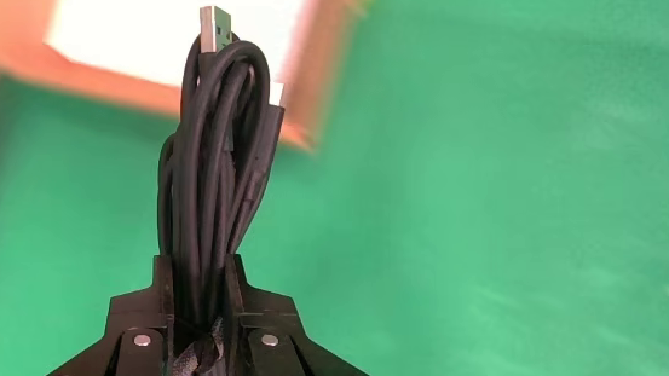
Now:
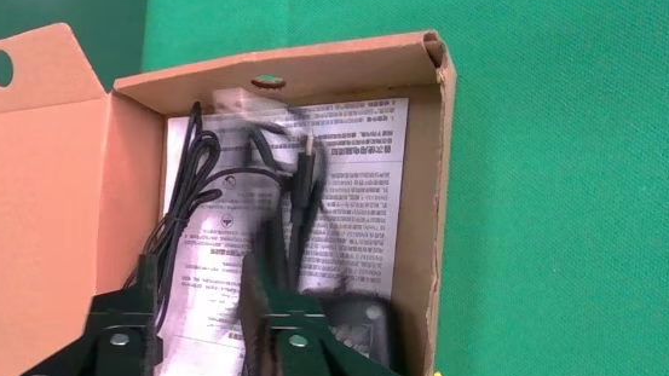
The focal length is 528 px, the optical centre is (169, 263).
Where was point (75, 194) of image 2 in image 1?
out of view
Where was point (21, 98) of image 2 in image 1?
out of view
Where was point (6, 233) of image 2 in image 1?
out of view
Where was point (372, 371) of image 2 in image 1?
on the gripper
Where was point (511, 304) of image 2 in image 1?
out of view
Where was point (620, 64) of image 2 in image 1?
out of view
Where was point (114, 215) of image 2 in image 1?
out of view
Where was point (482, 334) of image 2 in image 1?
out of view
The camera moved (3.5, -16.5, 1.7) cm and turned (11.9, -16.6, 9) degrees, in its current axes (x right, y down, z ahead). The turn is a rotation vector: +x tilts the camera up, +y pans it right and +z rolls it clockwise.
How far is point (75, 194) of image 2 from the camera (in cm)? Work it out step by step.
Same point in image 1: out of view, so can't triangulate
Estimated depth ≈ 31.0 cm
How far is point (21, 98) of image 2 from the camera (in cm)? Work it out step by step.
Same point in image 1: out of view, so can't triangulate
Estimated depth ≈ 33.8 cm
